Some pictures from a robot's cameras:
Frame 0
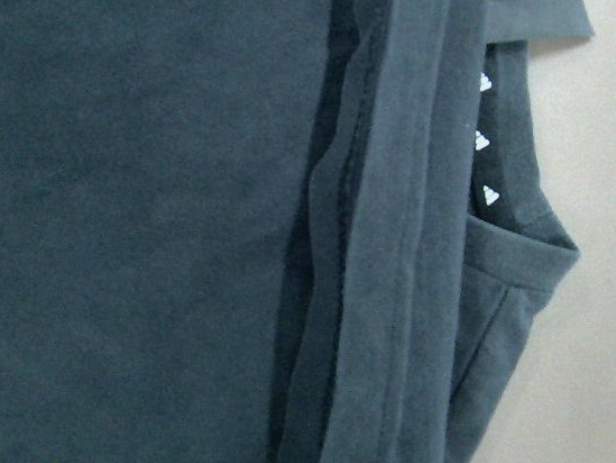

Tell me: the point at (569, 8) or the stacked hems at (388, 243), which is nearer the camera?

stacked hems at (388, 243)

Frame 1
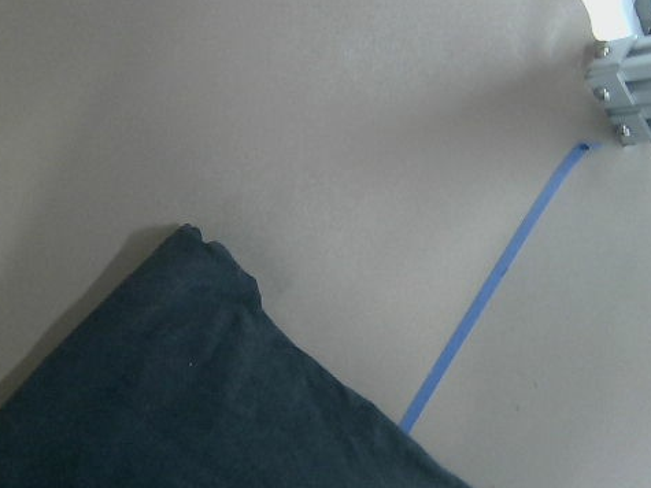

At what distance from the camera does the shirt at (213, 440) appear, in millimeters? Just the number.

264

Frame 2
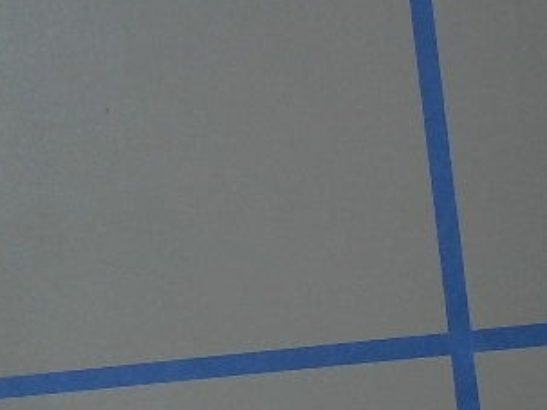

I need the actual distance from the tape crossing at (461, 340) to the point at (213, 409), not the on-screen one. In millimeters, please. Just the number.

115

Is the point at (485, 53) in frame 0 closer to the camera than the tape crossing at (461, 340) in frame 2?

Yep.

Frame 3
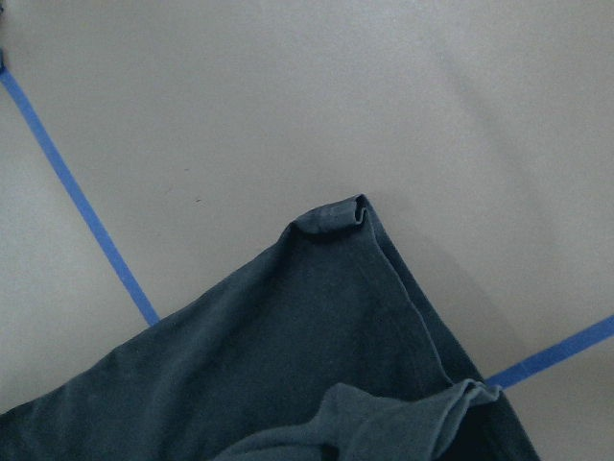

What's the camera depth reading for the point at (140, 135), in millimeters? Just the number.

287

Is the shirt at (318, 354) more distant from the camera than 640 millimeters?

Nope.

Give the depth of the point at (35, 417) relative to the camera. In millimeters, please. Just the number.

317

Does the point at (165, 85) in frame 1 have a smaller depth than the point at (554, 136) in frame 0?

Nope.

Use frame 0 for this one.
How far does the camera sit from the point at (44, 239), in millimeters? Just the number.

148

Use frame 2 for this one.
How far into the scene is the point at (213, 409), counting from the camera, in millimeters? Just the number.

375

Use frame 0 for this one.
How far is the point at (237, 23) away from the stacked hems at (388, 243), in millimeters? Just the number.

83

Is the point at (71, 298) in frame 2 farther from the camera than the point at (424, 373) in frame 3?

Yep.

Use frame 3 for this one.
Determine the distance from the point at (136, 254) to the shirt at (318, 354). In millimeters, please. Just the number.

137

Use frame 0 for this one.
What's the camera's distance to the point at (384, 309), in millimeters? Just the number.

157

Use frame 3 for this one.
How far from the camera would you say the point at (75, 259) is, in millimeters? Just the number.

307

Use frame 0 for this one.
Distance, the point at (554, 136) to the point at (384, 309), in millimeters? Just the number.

94

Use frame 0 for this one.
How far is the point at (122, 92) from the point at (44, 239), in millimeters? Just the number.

49

